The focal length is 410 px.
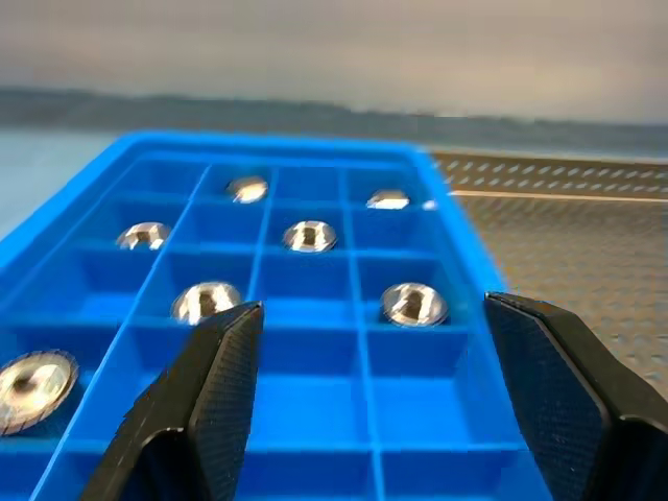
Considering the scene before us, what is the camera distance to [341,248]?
26.8 centimetres

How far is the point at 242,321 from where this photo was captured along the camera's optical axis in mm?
86

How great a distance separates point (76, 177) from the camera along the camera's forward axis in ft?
0.795

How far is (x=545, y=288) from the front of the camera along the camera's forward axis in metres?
0.324

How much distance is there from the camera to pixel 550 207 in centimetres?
44.6

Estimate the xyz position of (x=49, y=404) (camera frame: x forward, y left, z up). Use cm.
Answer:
(15.6, 10.9, -5.8)

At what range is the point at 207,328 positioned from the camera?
81 mm

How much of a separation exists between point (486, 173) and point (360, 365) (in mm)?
357

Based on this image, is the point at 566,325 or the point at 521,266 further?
the point at 521,266

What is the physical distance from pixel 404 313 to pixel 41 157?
45.2 centimetres

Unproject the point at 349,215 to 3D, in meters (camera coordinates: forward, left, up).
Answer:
(0.275, -0.010, 0.025)

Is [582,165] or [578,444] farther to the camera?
[582,165]

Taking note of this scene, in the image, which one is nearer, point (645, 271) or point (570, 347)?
point (570, 347)

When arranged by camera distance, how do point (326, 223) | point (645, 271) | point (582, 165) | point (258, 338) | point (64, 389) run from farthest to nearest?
point (582, 165) > point (645, 271) > point (326, 223) > point (64, 389) > point (258, 338)

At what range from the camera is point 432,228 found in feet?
0.816

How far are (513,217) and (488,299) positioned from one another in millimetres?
351

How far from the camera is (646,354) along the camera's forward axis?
27.8 cm

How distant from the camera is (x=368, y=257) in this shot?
23.5 cm

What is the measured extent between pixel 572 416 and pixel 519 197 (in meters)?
0.433

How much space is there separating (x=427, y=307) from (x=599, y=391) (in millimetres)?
153

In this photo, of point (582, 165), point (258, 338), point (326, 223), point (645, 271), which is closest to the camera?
point (258, 338)

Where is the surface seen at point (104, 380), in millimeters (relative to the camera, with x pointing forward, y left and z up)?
(158, 89, -50)

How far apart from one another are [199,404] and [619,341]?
31.4 centimetres
